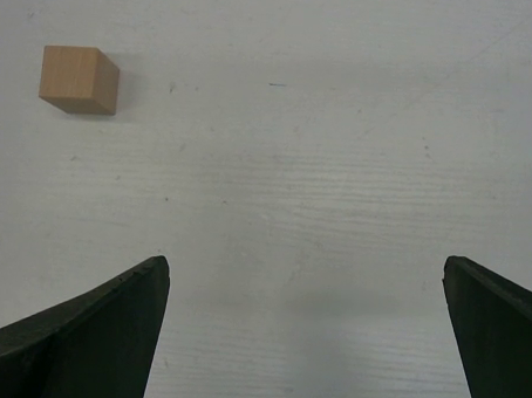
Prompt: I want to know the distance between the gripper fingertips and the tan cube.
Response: 7.1 inches

